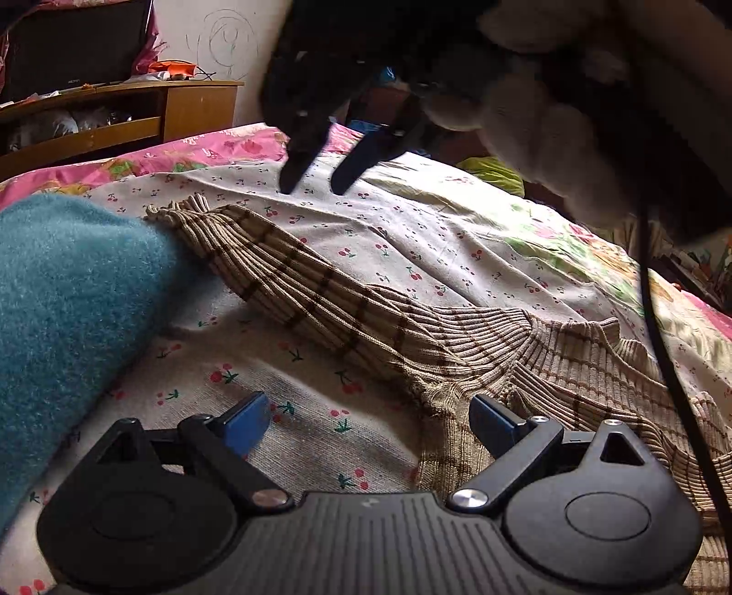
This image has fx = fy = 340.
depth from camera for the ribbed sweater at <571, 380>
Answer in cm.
23.8 cm.
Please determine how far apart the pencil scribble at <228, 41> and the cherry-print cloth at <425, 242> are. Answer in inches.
75.1 in.
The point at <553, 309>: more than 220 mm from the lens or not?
Yes.
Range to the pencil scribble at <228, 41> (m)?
1.292 m.
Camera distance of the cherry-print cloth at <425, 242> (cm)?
36.6 cm.
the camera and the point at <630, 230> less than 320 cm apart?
Yes.
